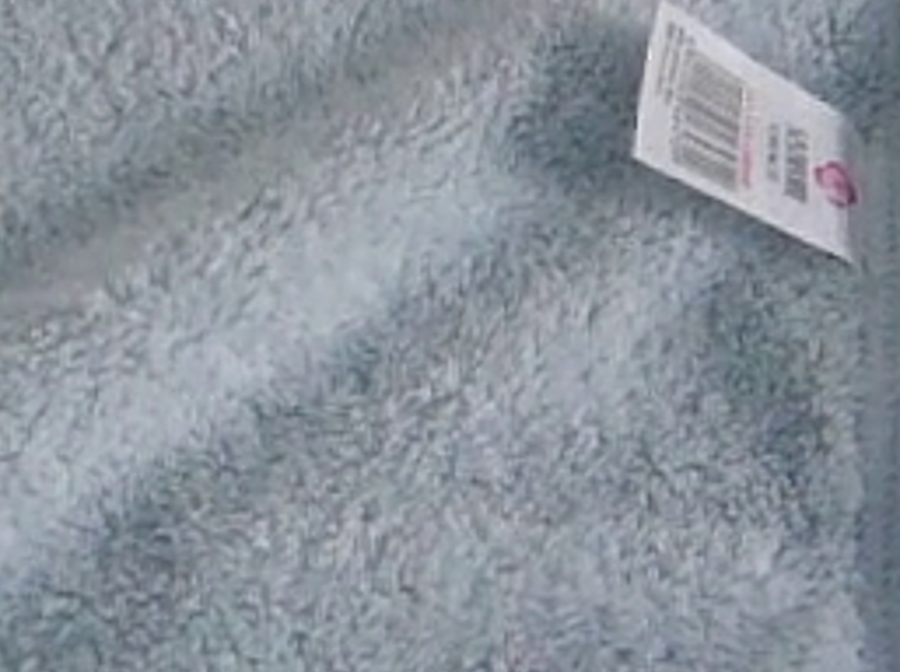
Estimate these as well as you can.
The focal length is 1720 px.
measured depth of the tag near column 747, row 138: 26.9 centimetres
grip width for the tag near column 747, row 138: 3.9 centimetres
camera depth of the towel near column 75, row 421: 24.0 centimetres
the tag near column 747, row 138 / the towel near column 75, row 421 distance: 11.1 centimetres
